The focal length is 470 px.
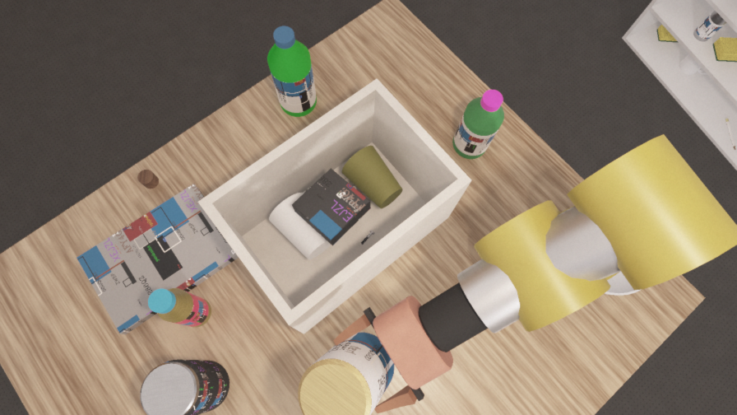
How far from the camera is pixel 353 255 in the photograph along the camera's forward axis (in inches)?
30.03

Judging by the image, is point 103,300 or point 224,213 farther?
point 103,300

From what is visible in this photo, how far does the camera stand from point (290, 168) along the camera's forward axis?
687mm

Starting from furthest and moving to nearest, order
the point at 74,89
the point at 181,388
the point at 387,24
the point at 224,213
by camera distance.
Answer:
the point at 74,89, the point at 387,24, the point at 224,213, the point at 181,388

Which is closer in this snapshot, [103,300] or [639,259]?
[639,259]

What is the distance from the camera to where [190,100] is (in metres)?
1.764

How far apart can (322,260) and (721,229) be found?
21.26 inches

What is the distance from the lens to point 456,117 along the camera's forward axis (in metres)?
0.851

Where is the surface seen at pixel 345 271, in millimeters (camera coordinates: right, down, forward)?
(-28, 79, 586)

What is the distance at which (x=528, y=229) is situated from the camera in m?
0.415

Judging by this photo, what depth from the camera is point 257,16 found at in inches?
74.49

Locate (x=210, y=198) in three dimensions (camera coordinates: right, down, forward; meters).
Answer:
(-0.205, -0.011, 0.612)

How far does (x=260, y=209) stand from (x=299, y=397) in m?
0.347

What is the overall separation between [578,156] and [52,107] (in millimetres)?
1950

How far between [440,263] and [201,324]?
385mm

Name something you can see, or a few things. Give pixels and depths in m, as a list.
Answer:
- cup (372, 176): 0.738 m
- book (155, 258): 0.738 m
- bottle (292, 73): 0.722 m
- can (347, 378): 0.440 m

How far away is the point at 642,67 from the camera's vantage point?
1.859 metres

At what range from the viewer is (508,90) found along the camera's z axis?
5.945 feet
